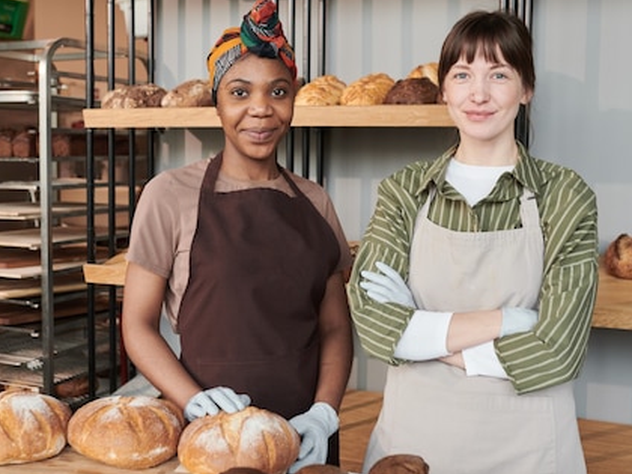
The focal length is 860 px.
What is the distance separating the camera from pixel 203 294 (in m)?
1.51

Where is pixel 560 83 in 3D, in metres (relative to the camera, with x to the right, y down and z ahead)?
(0.71, -0.45, 2.54)

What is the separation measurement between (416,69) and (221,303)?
1.15m

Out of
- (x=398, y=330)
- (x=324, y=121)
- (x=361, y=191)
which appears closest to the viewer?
(x=398, y=330)

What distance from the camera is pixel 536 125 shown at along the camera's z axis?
8.41 feet

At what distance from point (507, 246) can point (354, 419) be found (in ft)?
3.85

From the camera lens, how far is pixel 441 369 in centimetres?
151

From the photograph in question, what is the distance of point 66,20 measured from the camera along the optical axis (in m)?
5.28

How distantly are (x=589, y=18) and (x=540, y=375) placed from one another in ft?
4.73

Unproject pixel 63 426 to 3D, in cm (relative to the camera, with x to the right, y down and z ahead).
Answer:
(-35, 26, 117)

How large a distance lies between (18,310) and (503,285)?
2.13 meters

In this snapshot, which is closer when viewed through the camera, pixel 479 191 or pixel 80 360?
pixel 479 191

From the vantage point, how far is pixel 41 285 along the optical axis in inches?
118

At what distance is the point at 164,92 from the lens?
2598mm

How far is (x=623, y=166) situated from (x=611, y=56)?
315 mm

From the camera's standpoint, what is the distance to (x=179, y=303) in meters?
1.56

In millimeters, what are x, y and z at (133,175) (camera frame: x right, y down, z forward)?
(-605, -204, 2810)

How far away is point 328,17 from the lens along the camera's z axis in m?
2.79

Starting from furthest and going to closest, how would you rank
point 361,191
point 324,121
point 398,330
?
point 361,191 → point 324,121 → point 398,330

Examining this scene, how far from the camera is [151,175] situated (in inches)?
119

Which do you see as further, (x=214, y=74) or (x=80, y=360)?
(x=80, y=360)

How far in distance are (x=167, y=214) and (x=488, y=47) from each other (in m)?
0.63
